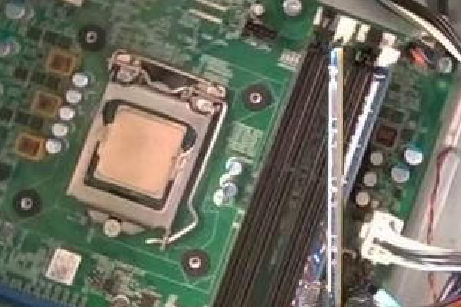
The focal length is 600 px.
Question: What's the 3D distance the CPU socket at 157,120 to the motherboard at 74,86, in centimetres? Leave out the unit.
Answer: 3.9

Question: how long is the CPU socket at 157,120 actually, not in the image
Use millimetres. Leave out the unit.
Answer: 72

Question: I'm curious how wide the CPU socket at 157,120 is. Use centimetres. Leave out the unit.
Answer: 5.0

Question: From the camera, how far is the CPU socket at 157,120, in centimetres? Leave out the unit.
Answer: 25.3

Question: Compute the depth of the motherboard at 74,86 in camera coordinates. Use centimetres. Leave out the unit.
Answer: 25.4

